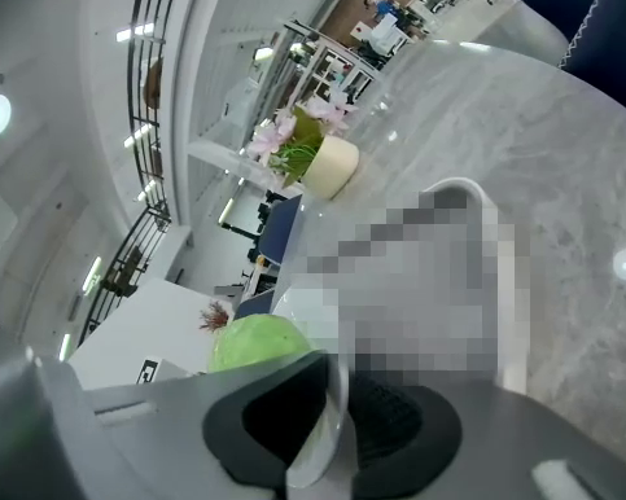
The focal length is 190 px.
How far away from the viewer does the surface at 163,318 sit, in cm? 242.5 centimeters
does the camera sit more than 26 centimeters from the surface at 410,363 no
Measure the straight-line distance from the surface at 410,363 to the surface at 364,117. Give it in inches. 21.9 inches
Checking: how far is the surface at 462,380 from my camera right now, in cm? 8.6 centimeters
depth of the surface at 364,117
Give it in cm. 45.6 centimeters
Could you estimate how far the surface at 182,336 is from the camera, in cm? 239.7 centimeters
